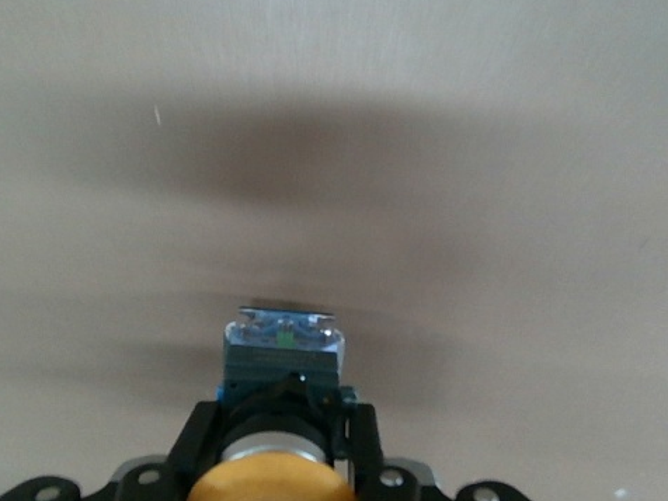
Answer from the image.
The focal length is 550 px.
depth from camera for point (268,145)
No need to be exact. Tell me briefly. -> 18 cm or so.
How far would I have to move to get from point (41,198) to point (599,157) in a straight line? No need to be exact. Tell me briefly. -> approx 19 cm
What depth does the camera see point (656,279) at? No need to be exact. Tell me briefly. -> Somewhere near 19 cm.
Need depth of point (108,63) from the camera. No need to be exact. Tell me briefly. -> 17 cm from the camera.
What's the camera depth reading for point (599,157)? No need to be exact. Tell me briefly. -> Approximately 18 cm.
Is point (80,104) in front of point (156,402), as seen from the camera? Return a boolean. -> true
Where along the depth axis is point (41,198), counting from the camera? No need to be exact. Tell me briefly. -> Roughly 18 cm from the viewpoint.
